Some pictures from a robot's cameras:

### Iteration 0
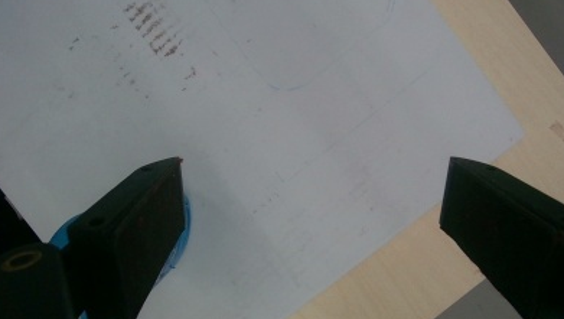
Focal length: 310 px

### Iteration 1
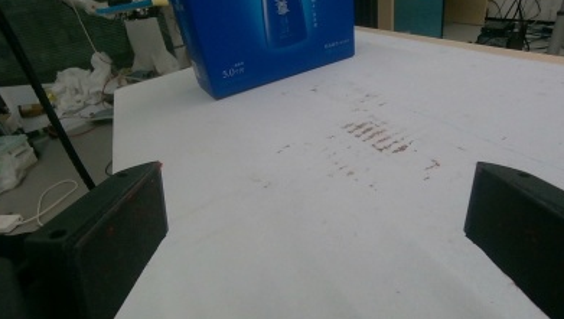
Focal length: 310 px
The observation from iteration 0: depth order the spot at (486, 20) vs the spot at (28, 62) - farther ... The spot at (486, 20)
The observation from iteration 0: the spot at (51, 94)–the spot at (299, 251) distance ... 32.6 cm
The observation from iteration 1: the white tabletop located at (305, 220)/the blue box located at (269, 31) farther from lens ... The blue box
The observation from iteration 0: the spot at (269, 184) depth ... 35.6 cm
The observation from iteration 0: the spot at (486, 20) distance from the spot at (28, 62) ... 57.1 cm
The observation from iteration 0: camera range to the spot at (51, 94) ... 34.3 cm
